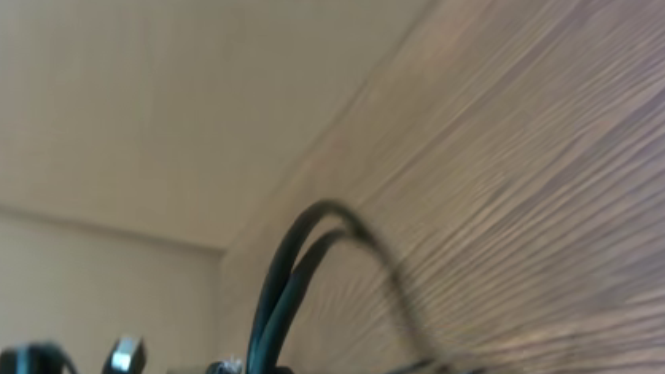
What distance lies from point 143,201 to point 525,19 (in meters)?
0.751

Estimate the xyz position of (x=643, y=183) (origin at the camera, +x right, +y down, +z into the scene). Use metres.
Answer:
(0.192, -0.002, 0.350)

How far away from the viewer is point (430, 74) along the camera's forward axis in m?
0.578

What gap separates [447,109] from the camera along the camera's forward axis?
54.0 centimetres

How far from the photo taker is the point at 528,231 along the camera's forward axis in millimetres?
420

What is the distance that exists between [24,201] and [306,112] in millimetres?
633

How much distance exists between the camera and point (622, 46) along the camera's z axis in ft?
1.261

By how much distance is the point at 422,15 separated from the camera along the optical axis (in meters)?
0.619

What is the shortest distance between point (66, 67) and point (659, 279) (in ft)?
2.208

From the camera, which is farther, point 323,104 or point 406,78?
point 323,104

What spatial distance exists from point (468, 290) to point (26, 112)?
66.9 centimetres

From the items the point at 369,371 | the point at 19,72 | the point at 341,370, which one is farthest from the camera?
the point at 19,72

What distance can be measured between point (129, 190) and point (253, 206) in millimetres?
238

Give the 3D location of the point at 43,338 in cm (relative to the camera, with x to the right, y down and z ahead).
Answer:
(-57.7, 30.3, 95.7)

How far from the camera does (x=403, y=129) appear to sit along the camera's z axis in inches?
23.77

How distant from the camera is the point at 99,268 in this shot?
1069mm

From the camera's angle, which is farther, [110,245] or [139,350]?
[110,245]

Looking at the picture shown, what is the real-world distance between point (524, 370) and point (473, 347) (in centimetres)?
5.3

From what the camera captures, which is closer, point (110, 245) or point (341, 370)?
point (341, 370)

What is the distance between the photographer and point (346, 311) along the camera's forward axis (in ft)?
2.078

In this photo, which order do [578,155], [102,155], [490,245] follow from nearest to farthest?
[578,155]
[490,245]
[102,155]

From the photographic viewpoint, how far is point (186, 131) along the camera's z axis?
30.88 inches

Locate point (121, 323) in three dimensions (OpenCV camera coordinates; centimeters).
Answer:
(-44.6, 29.0, 103.7)
